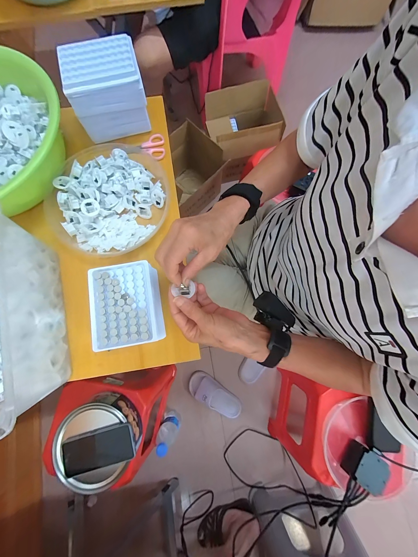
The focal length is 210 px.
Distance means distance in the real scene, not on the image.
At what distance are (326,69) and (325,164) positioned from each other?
152.8 centimetres

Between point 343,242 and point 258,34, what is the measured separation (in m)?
1.012

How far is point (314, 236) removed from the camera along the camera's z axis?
0.256 metres

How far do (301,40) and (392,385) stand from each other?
1772 millimetres

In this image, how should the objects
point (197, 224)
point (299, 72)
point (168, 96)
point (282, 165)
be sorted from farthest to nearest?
point (299, 72), point (168, 96), point (282, 165), point (197, 224)

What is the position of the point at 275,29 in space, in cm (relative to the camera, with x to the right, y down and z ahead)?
(24.7, -92.7, 77.5)

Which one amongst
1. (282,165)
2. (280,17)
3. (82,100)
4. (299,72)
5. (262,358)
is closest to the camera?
(262,358)

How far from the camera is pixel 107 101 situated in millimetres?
370

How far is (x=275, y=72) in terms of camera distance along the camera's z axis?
93.7cm

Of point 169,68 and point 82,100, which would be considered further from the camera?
point 169,68

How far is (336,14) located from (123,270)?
1789mm

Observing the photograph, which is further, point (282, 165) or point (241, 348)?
point (282, 165)

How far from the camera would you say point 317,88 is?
1.246 metres

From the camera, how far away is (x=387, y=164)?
0.148m

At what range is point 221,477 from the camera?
789mm

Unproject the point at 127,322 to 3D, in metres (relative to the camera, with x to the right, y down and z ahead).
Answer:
(-0.127, 0.068, 0.322)

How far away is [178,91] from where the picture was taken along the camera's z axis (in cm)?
108.9

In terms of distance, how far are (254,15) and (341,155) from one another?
2.963 ft

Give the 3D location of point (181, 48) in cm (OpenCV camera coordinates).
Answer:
(-8.7, -72.3, 65.2)

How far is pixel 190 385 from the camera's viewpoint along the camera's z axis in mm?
818

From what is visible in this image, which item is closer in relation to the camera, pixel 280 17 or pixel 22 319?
pixel 22 319

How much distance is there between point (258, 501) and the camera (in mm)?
653

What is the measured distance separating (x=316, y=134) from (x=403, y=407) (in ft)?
1.060
